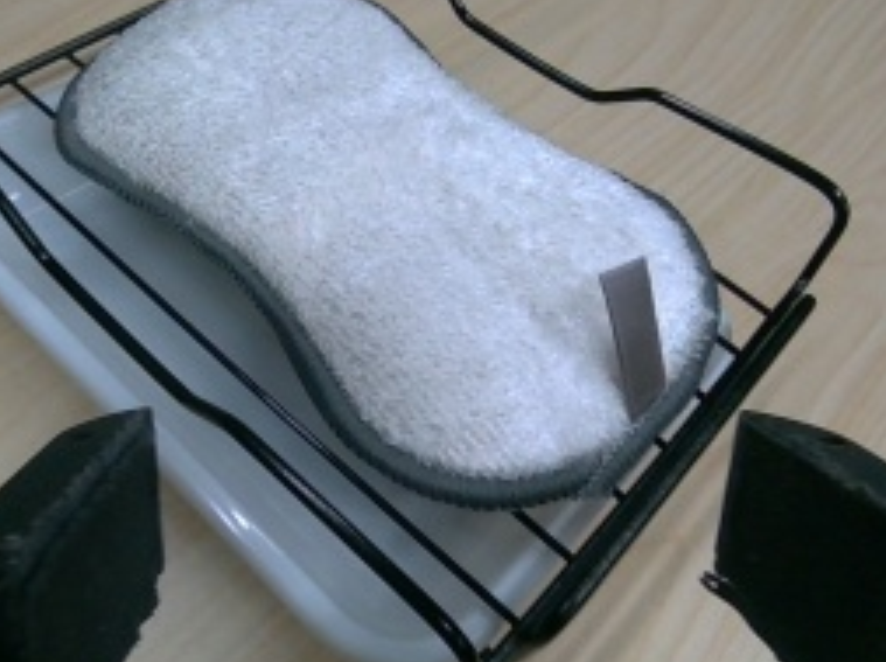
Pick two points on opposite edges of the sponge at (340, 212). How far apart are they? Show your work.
Physical size ≈ 16.2 cm
Edges: (102, 50), (658, 428)
Apparent size = √((658 − 102)² + (428 − 50)²) = 672 px
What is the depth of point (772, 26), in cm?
31.5
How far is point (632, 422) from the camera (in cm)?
15.3
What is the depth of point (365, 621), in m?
0.14
